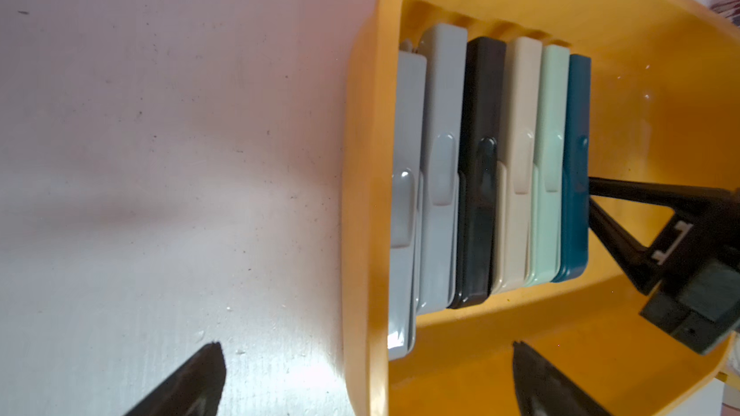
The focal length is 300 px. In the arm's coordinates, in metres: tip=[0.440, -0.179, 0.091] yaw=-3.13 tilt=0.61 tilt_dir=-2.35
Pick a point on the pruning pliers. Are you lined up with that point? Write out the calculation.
Pruning pliers: at (480, 208)
Going straight down, the gripper lands at: (358, 355)
Error right in the image: about 0.088 m
Error up in the image: about 0.039 m
Image right, in the arm's axes = (cos(yaw), sin(yaw)) = (cos(-3.13), sin(-3.13)) = (-1.000, -0.012)
Image up, in the arm's axes = (-sin(yaw), cos(yaw)) = (0.012, -1.000)
Move = error right * image right + error up * image up = 0.088 * (-1.000, -0.012) + 0.039 * (0.012, -1.000) = (-0.088, -0.040) m
Goal = tip + move = (0.440, -0.179) + (-0.088, -0.040) = (0.352, -0.219) m
Length of the move = sqrt((-0.088)^2 + (-0.040)^2) = 0.097 m
Lined up (within 0.02 m)? 0.097 >= 0.02, so no
